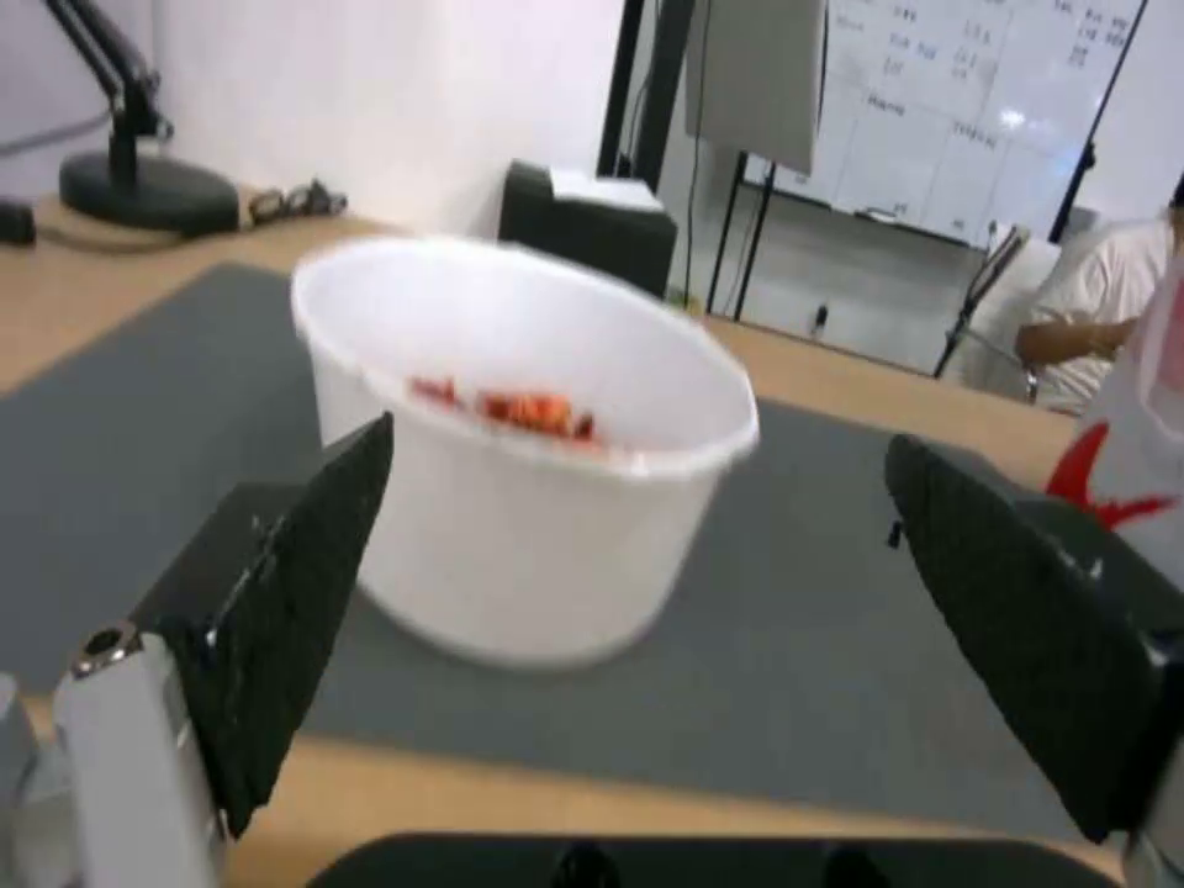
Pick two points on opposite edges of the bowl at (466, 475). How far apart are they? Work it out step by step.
Physical size ≈ 21.7 cm
Edge pixels: (394, 620), (571, 265)
Size in pixels = sqrt((571 - 394)^2 + (620 - 265)^2) = 397 px
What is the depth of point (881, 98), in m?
2.526
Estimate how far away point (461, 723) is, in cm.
24.1
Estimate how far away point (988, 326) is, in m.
1.966
